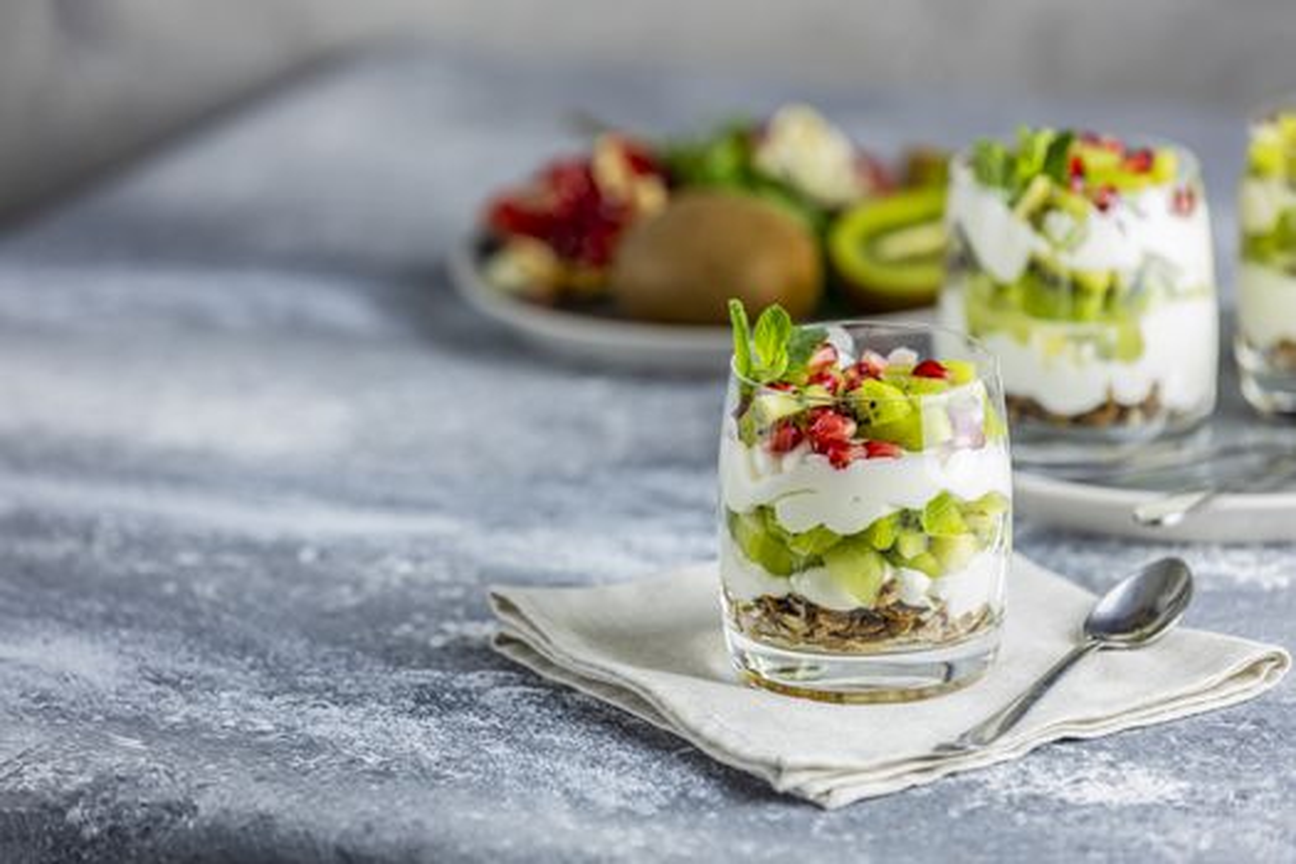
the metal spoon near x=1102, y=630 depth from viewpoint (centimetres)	89.2
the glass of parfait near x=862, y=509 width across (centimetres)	7.2
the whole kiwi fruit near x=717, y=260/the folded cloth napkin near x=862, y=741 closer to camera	folded cloth napkin
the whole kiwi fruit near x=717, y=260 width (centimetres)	4.5
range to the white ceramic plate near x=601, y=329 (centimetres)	118.6
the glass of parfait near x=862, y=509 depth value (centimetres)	84.9
